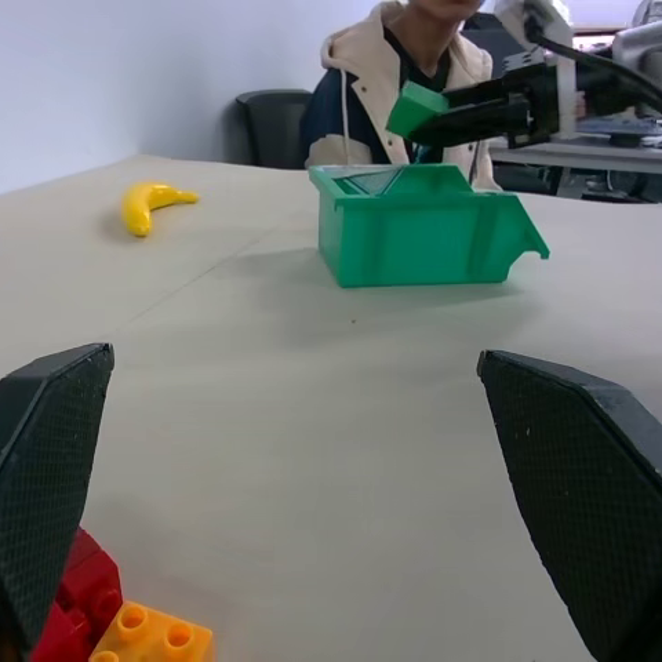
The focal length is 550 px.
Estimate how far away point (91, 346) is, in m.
0.099
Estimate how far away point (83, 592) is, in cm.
17.4
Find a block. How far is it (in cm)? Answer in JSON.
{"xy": [141, 635], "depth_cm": 16.5}
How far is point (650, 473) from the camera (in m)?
0.062
